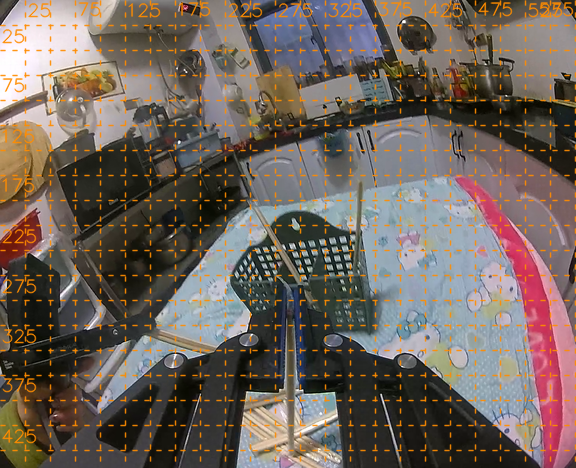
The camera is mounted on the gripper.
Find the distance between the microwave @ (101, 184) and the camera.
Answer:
about 70 centimetres
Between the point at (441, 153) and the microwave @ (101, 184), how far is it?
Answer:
about 159 centimetres
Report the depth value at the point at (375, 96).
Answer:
about 149 centimetres
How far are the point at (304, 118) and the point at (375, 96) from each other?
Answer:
about 60 centimetres
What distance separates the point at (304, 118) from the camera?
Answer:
about 178 centimetres
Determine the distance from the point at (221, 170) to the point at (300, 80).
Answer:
about 100 centimetres
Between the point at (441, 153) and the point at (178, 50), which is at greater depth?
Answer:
the point at (178, 50)
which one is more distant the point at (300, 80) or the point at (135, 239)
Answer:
the point at (300, 80)
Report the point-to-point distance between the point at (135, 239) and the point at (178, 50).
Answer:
about 161 centimetres
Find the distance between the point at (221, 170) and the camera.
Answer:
about 161 centimetres
